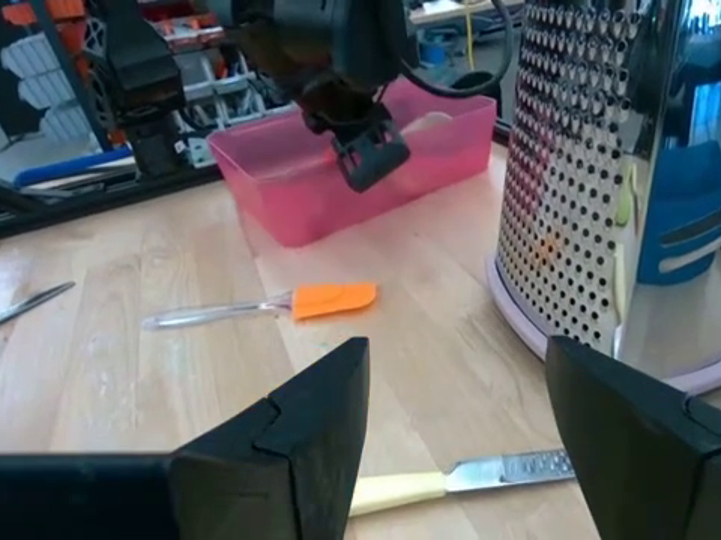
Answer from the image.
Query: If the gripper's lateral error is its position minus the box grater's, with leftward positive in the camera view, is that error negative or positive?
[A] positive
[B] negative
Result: A
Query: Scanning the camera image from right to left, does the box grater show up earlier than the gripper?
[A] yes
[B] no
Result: A
